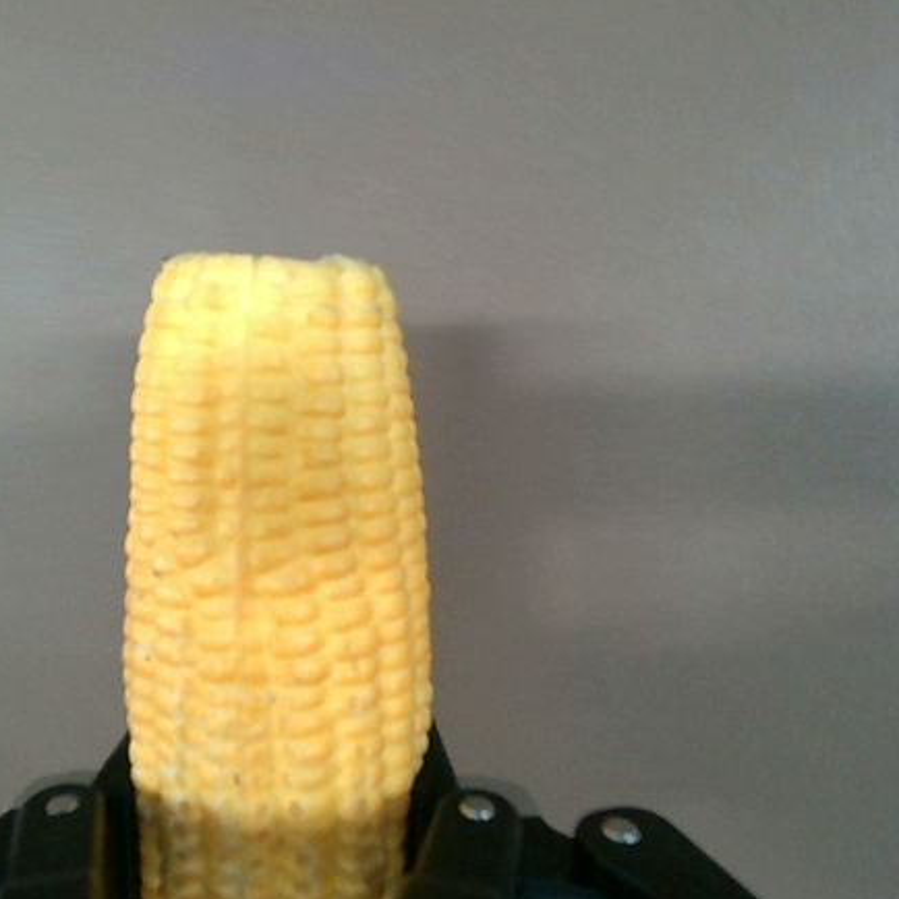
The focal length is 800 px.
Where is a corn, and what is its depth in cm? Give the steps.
Location: (280, 692)
Edges: (127, 598), (427, 598)
Size in pixels = 427 − 127 = 300 px
Real size ≈ 4.5 cm
Distance = focal length × real size / size in pixels = 800 × 4.5 / 300 = 12.0 cm
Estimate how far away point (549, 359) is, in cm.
18.9
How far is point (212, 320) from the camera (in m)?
0.12
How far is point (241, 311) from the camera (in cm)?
11.8
